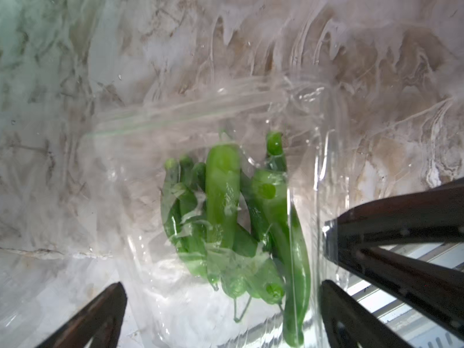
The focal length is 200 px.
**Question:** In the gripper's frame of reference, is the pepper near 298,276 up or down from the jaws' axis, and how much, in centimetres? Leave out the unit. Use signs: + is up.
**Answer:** -2.2

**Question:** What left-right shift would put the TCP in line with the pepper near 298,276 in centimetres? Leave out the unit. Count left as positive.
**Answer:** -4.9

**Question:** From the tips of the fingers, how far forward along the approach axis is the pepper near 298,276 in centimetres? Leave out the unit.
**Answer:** 2.5

